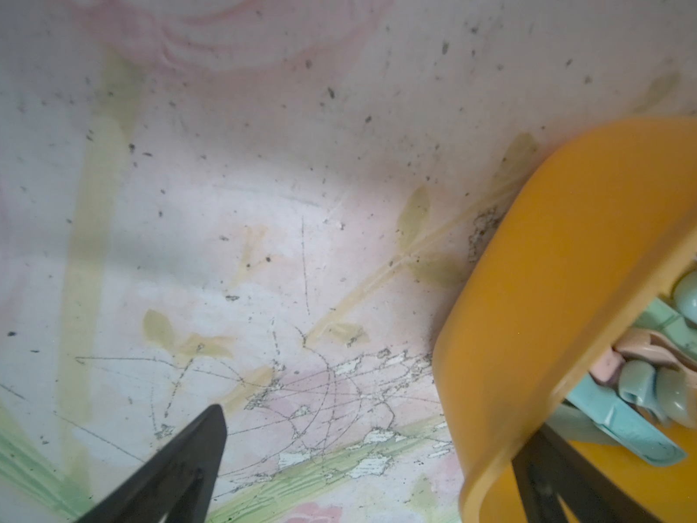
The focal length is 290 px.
- distance from the spot at pixel column 45, row 414 to the spot at pixel column 675, row 353 (mm): 318
- camera range to the spot at pixel column 688, row 388 (mm): 142
- camera-to-spot at pixel column 675, row 353 distance (mm): 150
